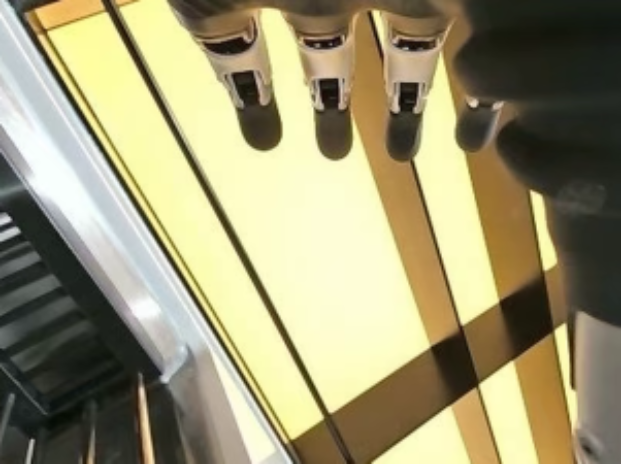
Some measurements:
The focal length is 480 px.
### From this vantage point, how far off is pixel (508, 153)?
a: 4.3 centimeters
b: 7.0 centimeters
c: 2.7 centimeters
b

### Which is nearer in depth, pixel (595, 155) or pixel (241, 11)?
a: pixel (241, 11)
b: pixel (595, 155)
b

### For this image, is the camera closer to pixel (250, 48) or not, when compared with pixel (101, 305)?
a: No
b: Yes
b

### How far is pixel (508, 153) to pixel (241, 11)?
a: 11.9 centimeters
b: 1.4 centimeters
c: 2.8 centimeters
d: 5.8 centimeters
d

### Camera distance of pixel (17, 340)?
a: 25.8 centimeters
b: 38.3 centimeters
b

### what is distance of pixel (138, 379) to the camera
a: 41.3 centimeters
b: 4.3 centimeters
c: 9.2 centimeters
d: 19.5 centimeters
a

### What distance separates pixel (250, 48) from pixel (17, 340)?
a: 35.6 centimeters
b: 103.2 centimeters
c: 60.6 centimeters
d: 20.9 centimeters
a

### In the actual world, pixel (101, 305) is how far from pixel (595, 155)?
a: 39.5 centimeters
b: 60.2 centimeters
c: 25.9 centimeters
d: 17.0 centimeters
a

